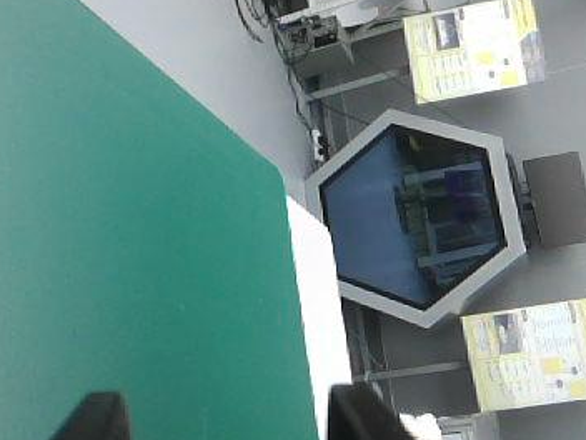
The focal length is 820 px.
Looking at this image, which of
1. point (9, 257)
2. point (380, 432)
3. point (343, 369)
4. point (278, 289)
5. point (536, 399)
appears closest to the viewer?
point (380, 432)

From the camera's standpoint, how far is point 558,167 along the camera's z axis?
170.58 inches

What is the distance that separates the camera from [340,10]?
4751 millimetres

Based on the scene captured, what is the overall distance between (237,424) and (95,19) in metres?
0.354

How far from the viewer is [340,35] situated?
4.743 meters

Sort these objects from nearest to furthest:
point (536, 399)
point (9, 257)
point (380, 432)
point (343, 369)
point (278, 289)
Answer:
point (380, 432)
point (9, 257)
point (278, 289)
point (343, 369)
point (536, 399)

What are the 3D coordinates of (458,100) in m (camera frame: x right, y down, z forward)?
(0.891, -0.646, 4.589)

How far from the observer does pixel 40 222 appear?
18.88 inches

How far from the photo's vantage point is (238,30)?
398.4cm

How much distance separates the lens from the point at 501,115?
4519mm

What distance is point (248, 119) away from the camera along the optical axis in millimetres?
3846

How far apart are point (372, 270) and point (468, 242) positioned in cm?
49.5

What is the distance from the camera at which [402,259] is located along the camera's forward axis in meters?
4.250

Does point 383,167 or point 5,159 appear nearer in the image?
point 5,159

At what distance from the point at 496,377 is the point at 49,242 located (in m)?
3.772

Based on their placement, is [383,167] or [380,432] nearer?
[380,432]

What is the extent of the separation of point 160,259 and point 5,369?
0.219 metres

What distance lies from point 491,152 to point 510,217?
0.347 metres

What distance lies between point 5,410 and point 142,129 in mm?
292

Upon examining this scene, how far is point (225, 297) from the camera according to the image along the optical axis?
74.0cm

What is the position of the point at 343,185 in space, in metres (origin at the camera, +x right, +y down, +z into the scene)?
(0.268, -0.182, 4.439)

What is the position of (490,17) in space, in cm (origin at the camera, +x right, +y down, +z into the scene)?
(103.5, -107.2, 451.2)

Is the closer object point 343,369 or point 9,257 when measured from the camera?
point 9,257
